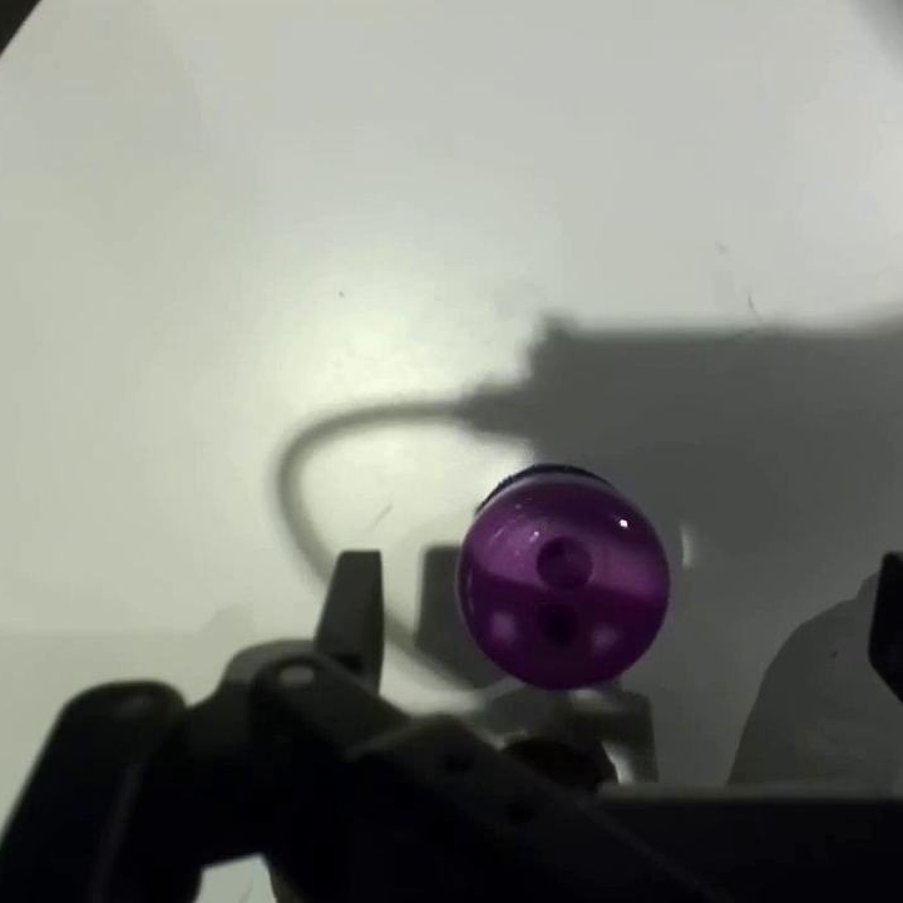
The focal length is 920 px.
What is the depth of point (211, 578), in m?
0.259
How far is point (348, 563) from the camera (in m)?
0.149
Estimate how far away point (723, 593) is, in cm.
24.7
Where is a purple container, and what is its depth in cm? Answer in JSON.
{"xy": [562, 556], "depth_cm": 19.2}
